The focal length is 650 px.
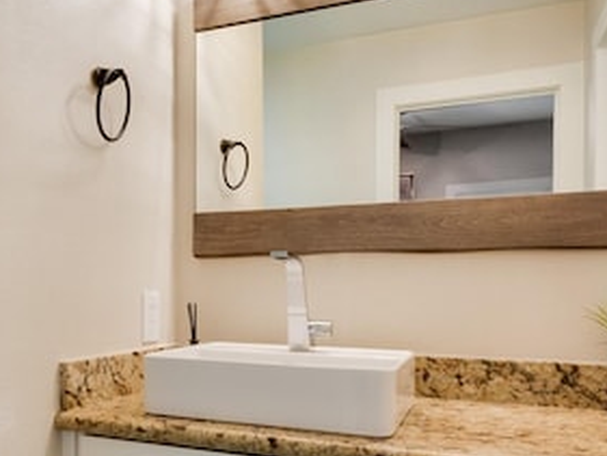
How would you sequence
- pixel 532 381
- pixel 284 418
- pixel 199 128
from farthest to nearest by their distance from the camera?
pixel 199 128 → pixel 532 381 → pixel 284 418

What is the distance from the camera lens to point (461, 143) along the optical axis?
1728 millimetres

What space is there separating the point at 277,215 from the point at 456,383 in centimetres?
63

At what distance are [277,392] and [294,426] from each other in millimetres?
72

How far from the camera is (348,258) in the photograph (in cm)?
177

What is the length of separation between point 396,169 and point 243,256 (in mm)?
464

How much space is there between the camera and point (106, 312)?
148 centimetres

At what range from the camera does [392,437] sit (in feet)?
3.88

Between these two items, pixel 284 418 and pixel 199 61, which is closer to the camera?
pixel 284 418

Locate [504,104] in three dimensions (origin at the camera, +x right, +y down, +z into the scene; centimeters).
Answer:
(46, -29, 172)

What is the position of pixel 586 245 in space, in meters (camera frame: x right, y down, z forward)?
(0.62, 0.05, 1.61)

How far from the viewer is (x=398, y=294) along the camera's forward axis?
1.73 m

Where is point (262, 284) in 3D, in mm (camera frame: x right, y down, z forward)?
(-122, 160, 1825)

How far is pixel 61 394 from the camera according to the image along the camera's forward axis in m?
1.30

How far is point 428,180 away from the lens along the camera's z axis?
1733 millimetres

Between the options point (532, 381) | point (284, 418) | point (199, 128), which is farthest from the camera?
point (199, 128)

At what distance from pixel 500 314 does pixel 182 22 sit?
3.87 feet

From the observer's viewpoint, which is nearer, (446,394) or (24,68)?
(24,68)

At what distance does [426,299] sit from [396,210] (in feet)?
0.77

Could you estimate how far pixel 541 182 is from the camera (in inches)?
65.4

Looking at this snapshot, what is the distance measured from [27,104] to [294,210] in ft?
2.59

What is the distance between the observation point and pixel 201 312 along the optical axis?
1.85 meters

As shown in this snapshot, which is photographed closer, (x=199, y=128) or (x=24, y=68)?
(x=24, y=68)
